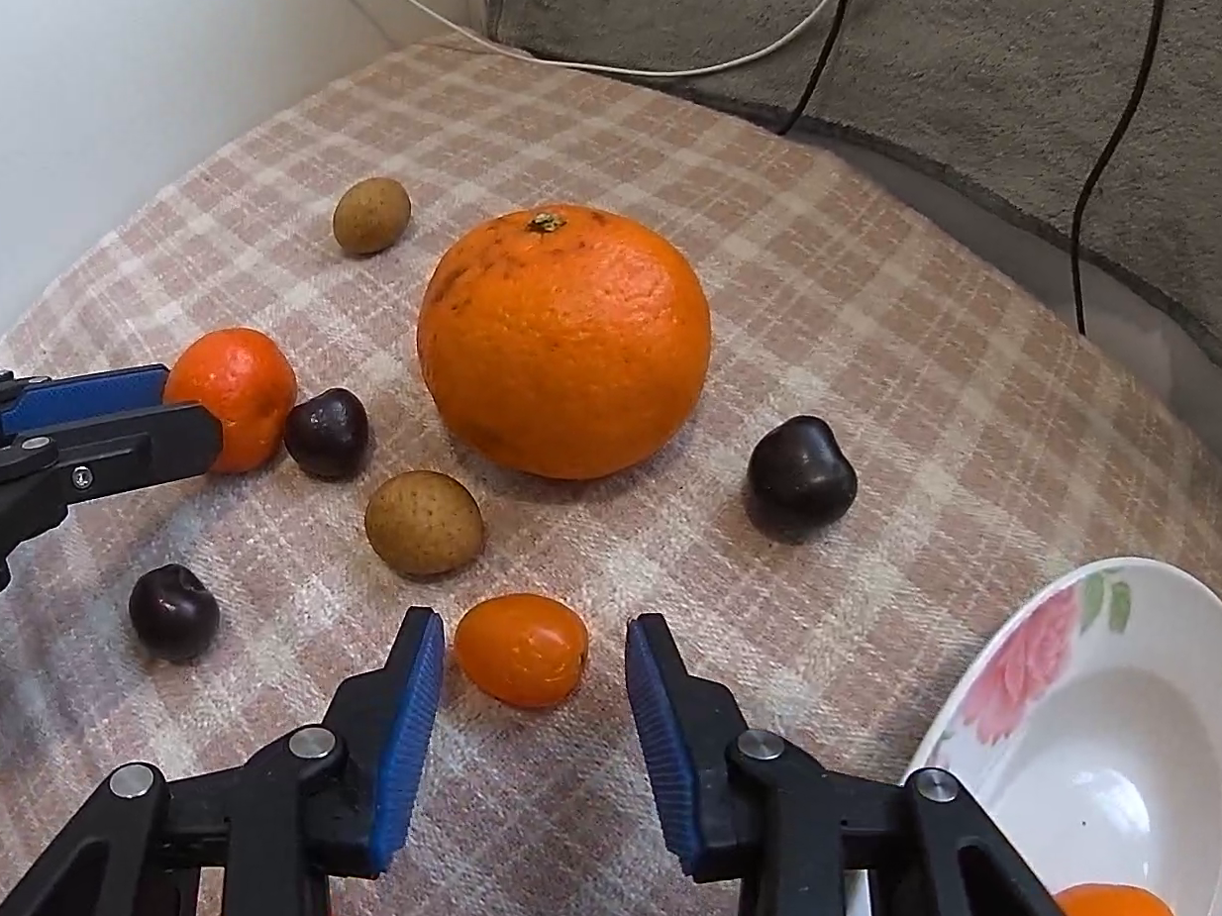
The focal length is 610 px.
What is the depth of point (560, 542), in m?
0.150
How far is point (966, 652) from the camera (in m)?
0.123
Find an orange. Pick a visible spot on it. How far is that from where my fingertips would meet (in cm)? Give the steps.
Where the fingertips would meet: pixel (532, 642), depth ≈ 12.9 cm
Orange: pixel (564, 324), depth ≈ 12.1 cm
Forward = object depth - fingertip depth = 12.1 - 12.9 = -0.8 cm
Right of the fingertips ≈ 0.6 cm
Down from the fingertips ≈ -6.7 cm
Total distance = √(forward² + right² + down²) = √((-0.8)² + 0.6² + (-6.7)²) = 6.8 cm
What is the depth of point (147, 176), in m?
0.250
